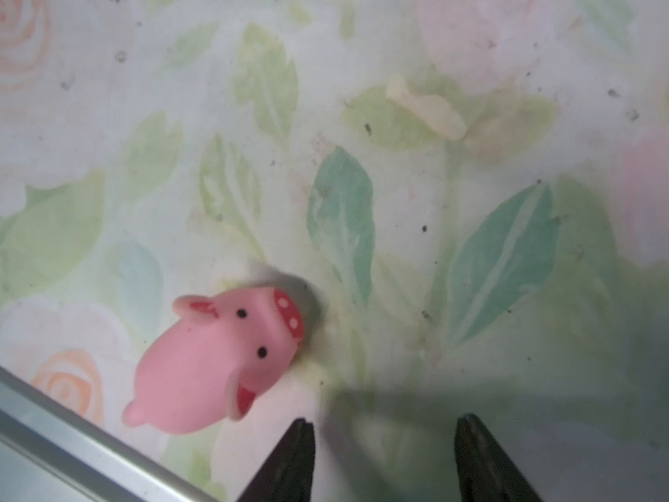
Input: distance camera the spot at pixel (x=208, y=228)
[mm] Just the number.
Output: 116
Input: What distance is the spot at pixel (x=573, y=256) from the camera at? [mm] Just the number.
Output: 88
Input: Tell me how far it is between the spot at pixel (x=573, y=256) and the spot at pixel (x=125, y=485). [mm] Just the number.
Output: 171
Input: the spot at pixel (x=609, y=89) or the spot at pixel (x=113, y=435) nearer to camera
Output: spot at pixel (x=609, y=89)
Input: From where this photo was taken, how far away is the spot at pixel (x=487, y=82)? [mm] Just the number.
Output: 94
